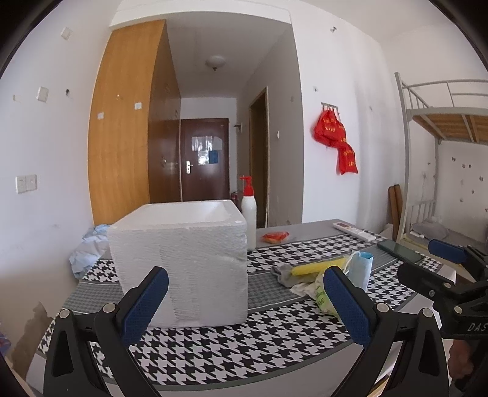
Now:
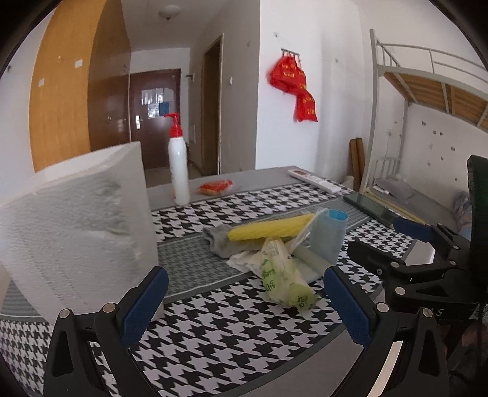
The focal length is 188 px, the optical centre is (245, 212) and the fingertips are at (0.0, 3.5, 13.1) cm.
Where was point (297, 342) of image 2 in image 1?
[337, 338]
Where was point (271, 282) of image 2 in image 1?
[322, 299]
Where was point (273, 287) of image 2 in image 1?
[323, 302]
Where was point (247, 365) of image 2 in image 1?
[304, 350]
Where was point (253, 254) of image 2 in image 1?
[309, 284]
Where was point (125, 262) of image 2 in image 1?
[240, 277]
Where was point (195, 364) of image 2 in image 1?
[269, 349]
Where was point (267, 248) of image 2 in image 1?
[319, 278]
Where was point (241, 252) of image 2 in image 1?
[300, 283]
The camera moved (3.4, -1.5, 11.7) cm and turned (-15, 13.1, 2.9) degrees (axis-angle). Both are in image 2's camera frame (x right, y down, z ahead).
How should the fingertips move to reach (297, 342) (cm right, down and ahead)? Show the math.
In image 1: (337, 338)
Lens distortion: too large to triangulate
Estimated depth ≈ 14.8 cm
Right of the camera ≈ 5.1 cm
Down from the camera ≈ 12.8 cm
Offset = (right, down, depth) − fingertips = (5.1, 12.8, 14.8) − (0.0, 3.5, 13.1) = (5.1, 9.3, 1.7) cm
Between the fingers? no
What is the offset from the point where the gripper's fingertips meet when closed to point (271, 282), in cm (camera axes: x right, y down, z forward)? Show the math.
In image 1: (322, 299)
Lens distortion: too large to triangulate
Estimated depth ≈ 18.9 cm
Right of the camera ≈ 2.8 cm
Down from the camera ≈ 7.4 cm
Offset = (right, down, depth) − fingertips = (2.8, 7.4, 18.9) − (0.0, 3.5, 13.1) = (2.8, 3.9, 5.8) cm
Between the fingers? no
